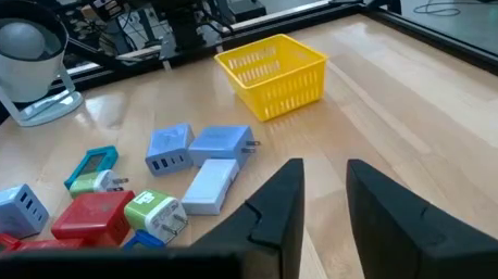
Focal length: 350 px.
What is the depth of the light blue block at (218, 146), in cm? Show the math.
Physical size ≈ 6.4 cm
Endpoints: (189, 146), (251, 146)
Size in the image = 251 - 189 = 62 px
Distance from the camera = focal length × physical size / size in the image = 350 × 6.4 / 62 = 36.1 cm
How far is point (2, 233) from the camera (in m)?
0.32
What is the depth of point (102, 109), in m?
0.57
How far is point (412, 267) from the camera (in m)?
0.06
